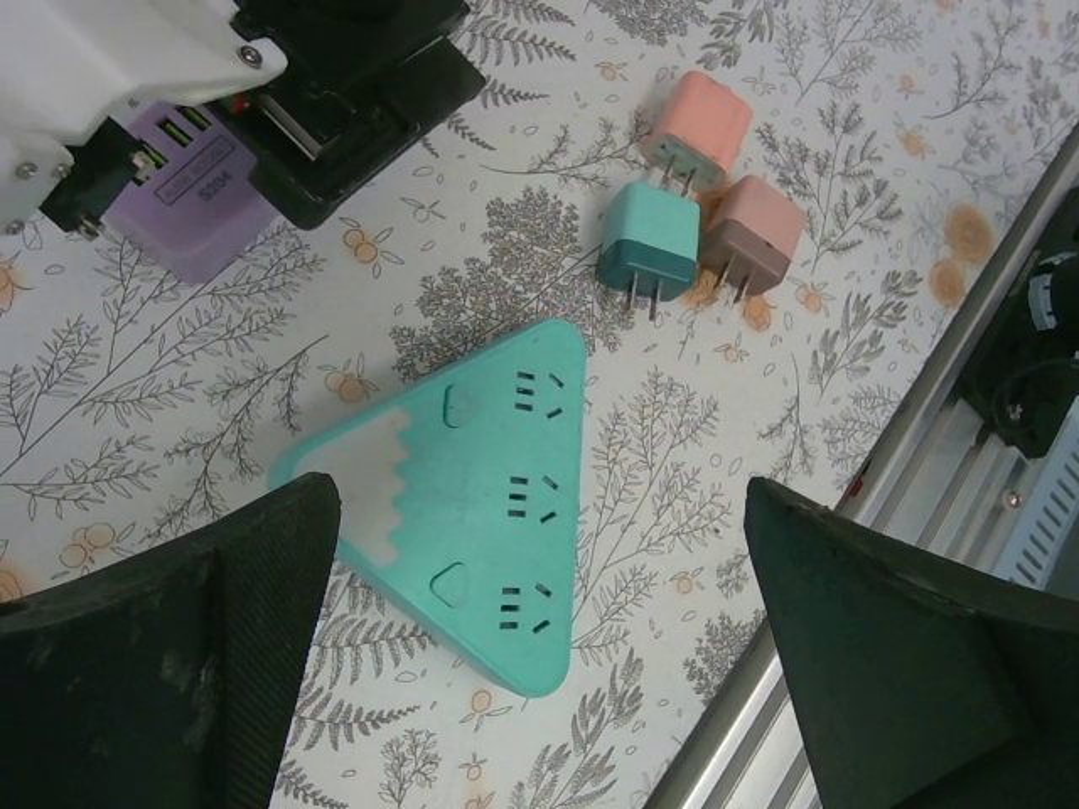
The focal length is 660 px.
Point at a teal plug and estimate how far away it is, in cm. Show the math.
Pixel: (653, 226)
Edge pixels: (641, 294), (662, 188)
Span in pixels = sqrt((662 - 641)^2 + (294 - 188)^2) = 108 px
Real span ≈ 5.0 cm
Depth = focal length * real span / span in pixels = 660 * 5.0 / 108 = 30.6 cm
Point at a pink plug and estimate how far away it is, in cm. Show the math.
Pixel: (698, 133)
Edge pixels: (676, 177), (726, 85)
Span in pixels = sqrt((726 - 676)^2 + (177 - 85)^2) = 105 px
Real span ≈ 5.0 cm
Depth = focal length * real span / span in pixels = 660 * 5.0 / 105 = 31.4 cm
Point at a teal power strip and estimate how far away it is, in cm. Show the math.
Pixel: (459, 472)
Edge pixels: (414, 386), (564, 675)
Span in pixels = sqrt((564 - 414)^2 + (675 - 386)^2) = 326 px
Real span ≈ 12.6 cm
Depth = focal length * real span / span in pixels = 660 * 12.6 / 326 = 25.5 cm
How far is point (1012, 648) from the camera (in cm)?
6.3
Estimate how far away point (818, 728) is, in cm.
10.8
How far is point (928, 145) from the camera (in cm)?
41.0
